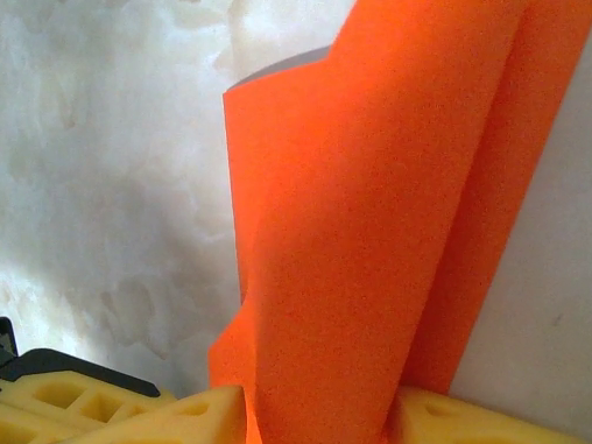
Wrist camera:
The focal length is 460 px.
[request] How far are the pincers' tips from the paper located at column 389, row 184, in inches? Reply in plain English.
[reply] From the fingertips, the distance to the paper located at column 389, row 184 comes to 2.0 inches.
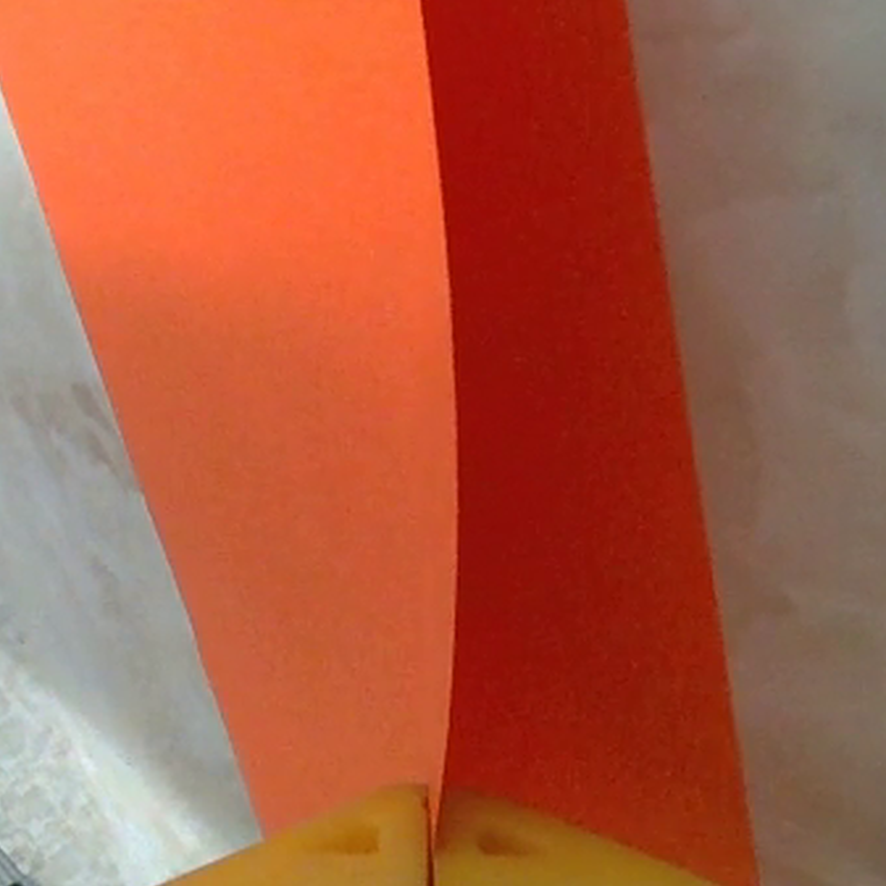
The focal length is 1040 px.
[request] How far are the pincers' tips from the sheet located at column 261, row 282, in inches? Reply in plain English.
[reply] From the fingertips, the distance to the sheet located at column 261, row 282 comes to 2.5 inches.
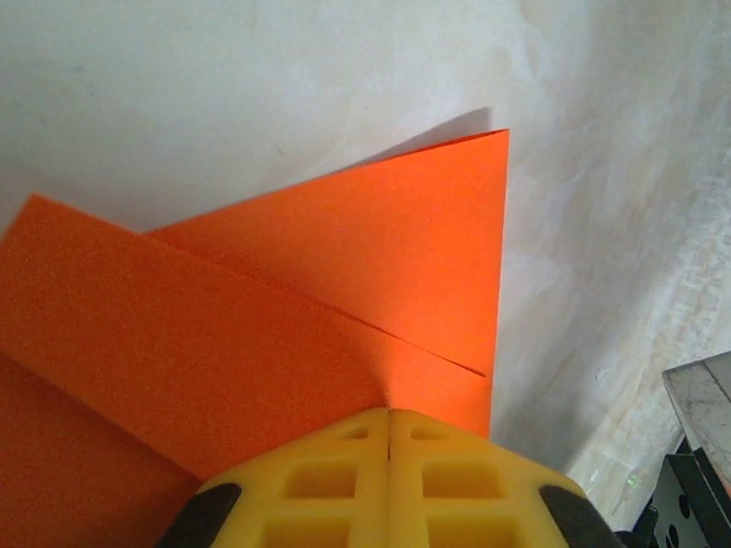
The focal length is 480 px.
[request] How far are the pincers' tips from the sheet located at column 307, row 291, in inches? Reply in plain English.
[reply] From the fingertips, the distance to the sheet located at column 307, row 291 comes to 1.6 inches.
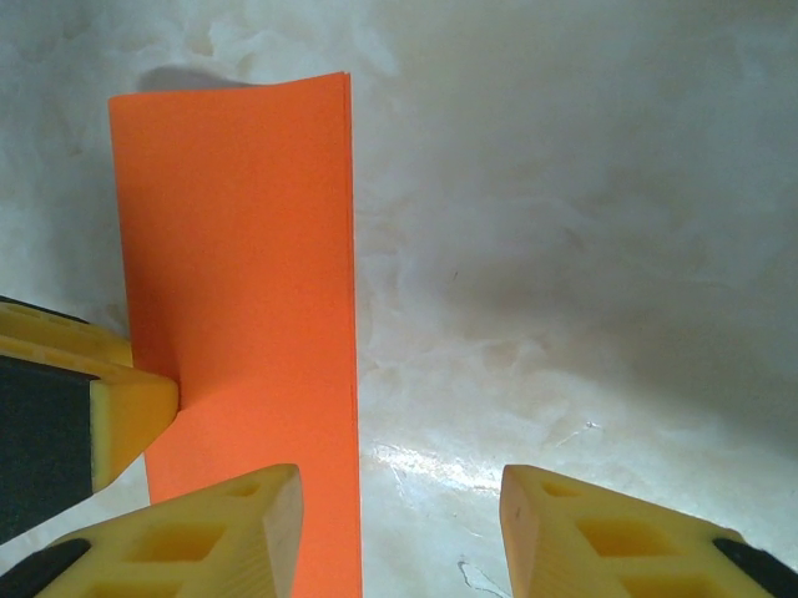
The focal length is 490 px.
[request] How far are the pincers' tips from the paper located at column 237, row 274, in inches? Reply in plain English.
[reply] From the fingertips, the distance to the paper located at column 237, row 274 comes to 4.0 inches.
